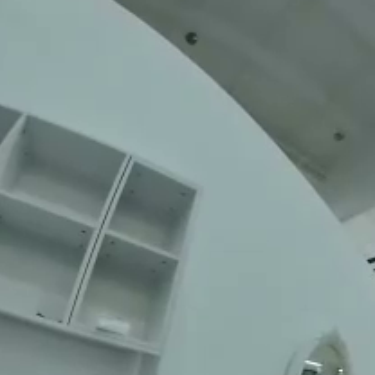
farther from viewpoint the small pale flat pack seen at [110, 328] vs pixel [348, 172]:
Pixel [348, 172]
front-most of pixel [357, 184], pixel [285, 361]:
Pixel [285, 361]
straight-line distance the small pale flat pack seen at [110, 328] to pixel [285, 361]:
0.96 m
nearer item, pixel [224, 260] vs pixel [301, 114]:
Pixel [224, 260]
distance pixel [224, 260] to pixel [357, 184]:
4.60 m
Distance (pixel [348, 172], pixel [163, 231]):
4.85 m
